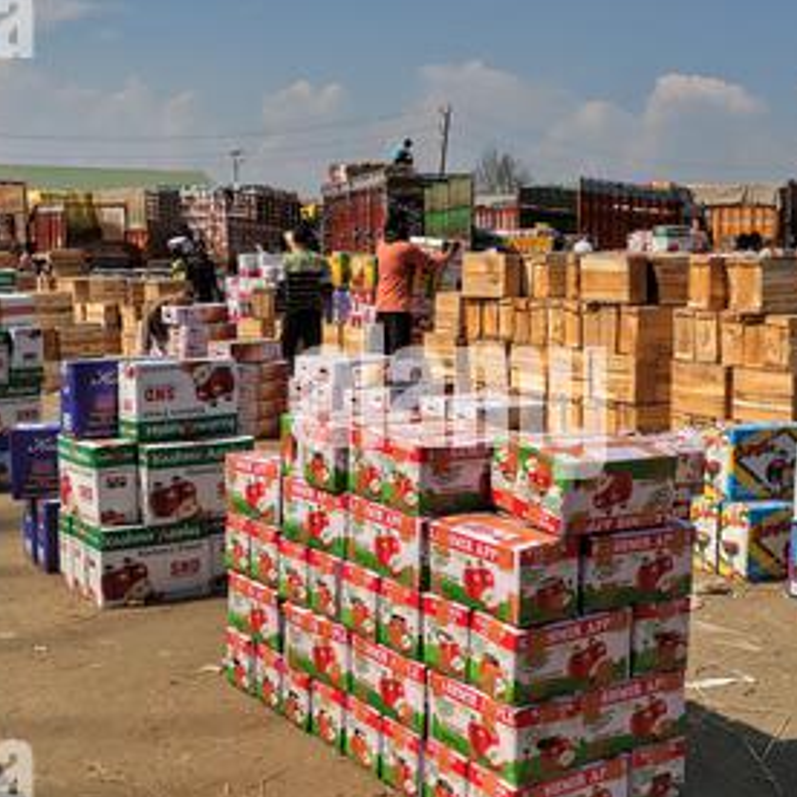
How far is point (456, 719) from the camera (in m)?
5.07
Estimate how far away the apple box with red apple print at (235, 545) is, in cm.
669.3
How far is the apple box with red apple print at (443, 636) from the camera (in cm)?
509.0
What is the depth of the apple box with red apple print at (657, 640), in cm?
518.4
